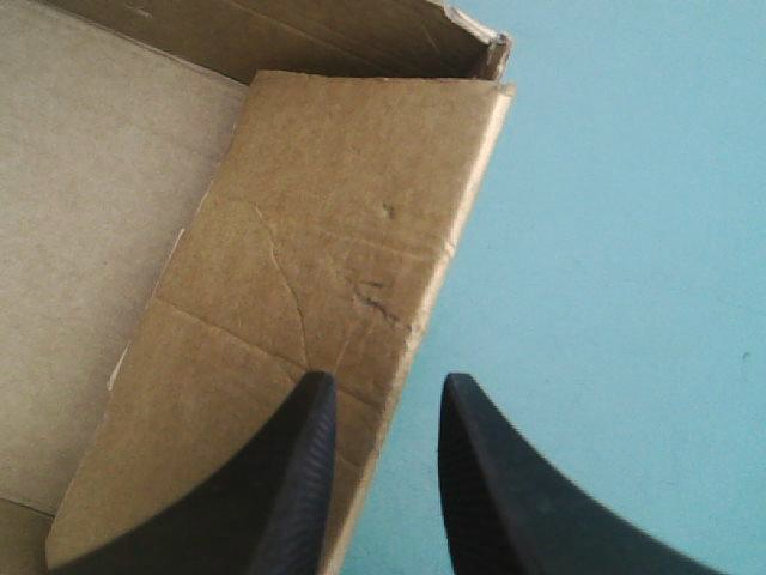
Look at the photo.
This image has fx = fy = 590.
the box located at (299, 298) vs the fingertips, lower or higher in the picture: Higher
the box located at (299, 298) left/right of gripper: Left
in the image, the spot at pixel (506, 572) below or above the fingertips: Below
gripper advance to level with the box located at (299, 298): 3.5 cm
